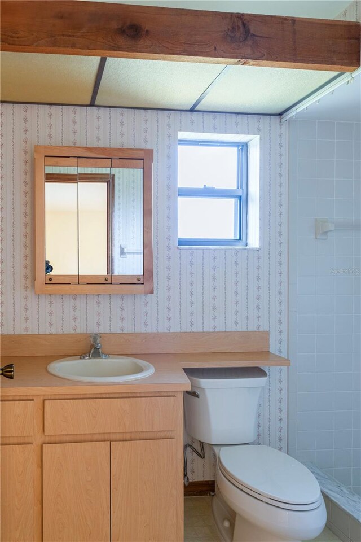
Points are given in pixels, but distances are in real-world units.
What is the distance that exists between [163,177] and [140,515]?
1.69 m

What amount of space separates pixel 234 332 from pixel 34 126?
62.1 inches

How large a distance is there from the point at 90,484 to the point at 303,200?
6.23 feet

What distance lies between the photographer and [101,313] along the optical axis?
2.66m

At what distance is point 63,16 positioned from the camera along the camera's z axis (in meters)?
1.85

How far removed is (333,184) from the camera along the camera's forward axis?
2906 millimetres

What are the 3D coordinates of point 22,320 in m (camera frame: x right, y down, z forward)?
(-0.85, 0.27, 2.60)

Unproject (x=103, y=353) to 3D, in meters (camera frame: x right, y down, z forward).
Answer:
(-0.41, 0.44, 2.58)

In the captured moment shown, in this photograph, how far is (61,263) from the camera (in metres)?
2.53

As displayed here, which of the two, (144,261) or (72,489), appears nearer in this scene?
(72,489)

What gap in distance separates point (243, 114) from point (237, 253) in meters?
0.80

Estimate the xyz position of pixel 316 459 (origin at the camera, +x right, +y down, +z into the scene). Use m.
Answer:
(0.81, 1.12, 2.88)

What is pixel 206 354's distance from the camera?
2.67 metres

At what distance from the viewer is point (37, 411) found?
202 centimetres

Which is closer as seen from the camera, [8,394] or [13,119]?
[8,394]

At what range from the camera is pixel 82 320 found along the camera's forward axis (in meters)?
2.64

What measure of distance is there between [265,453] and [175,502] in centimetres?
48

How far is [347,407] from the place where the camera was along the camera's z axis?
292 cm

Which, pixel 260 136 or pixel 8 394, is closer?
pixel 8 394

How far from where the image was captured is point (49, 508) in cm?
202

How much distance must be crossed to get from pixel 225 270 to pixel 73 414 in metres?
1.19
